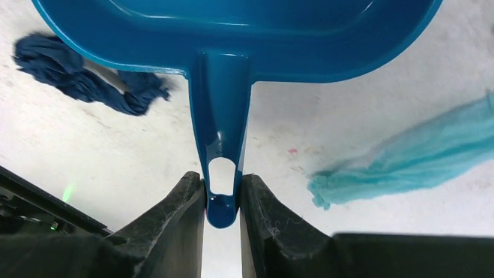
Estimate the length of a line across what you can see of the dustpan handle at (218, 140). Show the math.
Physical size ≈ 1.8 cm
Opposite edges: (196, 140), (244, 140)
Apparent size = 244 - 196 = 48 px
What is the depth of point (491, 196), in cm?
22.3
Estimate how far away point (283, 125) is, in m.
0.185
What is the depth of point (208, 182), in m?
0.124
